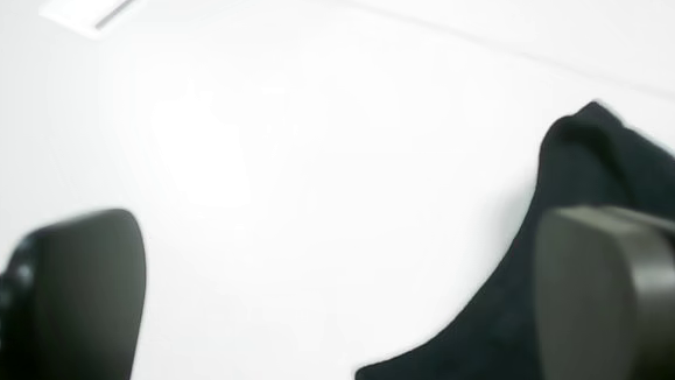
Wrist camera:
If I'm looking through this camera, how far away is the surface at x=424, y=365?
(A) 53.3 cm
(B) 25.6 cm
B

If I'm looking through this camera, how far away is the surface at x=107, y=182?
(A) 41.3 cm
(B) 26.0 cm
A

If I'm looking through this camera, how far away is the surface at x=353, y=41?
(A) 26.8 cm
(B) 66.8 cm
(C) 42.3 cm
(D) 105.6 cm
C

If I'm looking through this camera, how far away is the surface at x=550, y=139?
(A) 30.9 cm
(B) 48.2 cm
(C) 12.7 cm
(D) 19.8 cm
A

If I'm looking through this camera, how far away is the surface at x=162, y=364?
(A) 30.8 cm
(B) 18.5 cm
A

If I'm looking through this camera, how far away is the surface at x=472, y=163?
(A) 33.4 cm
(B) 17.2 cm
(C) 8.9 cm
A

